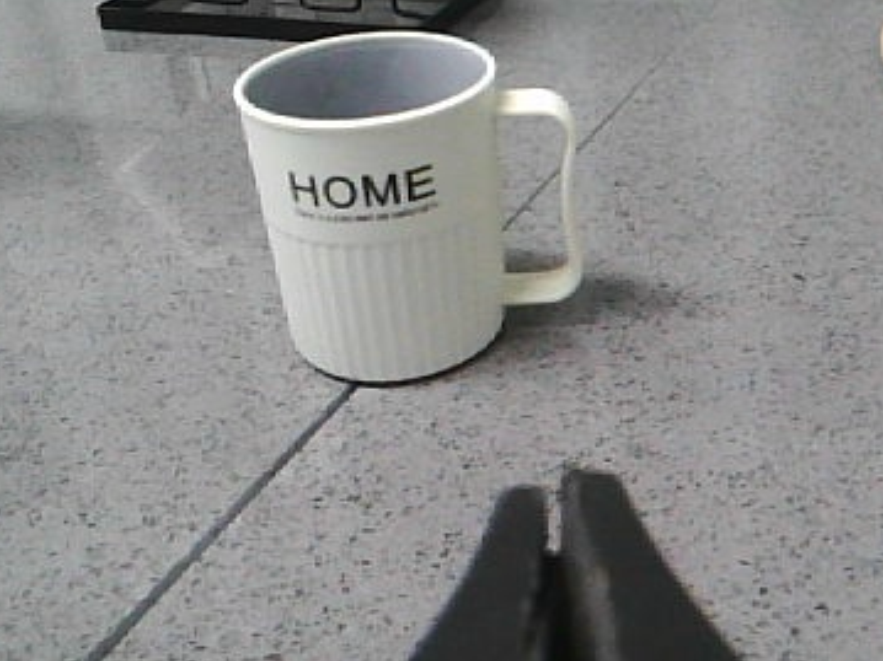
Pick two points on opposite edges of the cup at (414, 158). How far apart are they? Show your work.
Actual span ~ 11.6 cm
Endpoints: (385, 32), (462, 362)
Span in pixels = sqrt((462 - 385)**2 + (362 - 32)**2) = 339 px
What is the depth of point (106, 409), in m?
0.398
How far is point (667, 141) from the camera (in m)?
0.558
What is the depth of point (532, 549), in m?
0.098
